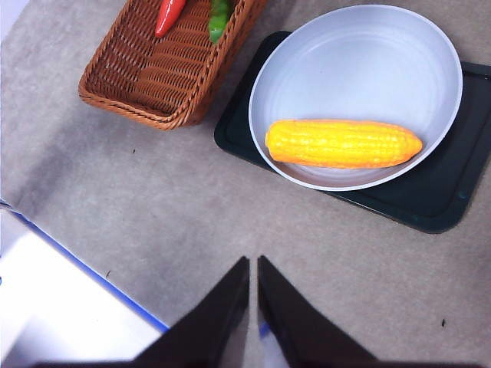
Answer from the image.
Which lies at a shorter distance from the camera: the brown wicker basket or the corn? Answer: The corn is nearer the lens.
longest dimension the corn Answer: I'd put the corn at 5.2 inches.
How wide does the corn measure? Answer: Somewhere near 1.7 inches.
